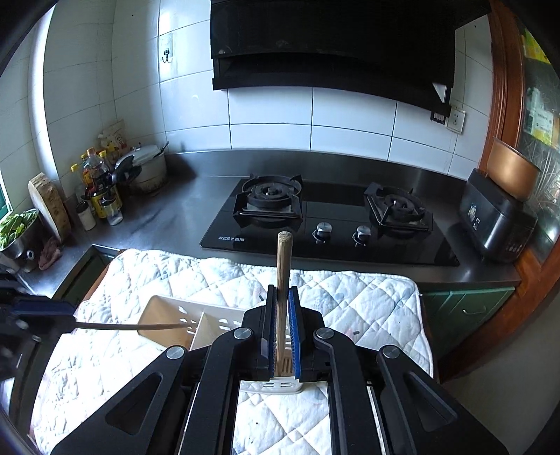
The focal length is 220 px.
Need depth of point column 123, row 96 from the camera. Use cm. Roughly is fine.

The depth is 68 centimeters.

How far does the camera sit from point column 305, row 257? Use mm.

The depth is 513 millimeters.

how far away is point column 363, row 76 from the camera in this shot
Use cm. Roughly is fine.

Close to 53 centimeters.

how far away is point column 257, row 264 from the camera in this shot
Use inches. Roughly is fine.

Roughly 19 inches.

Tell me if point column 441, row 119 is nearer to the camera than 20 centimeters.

No

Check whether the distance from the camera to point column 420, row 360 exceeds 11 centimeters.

Yes

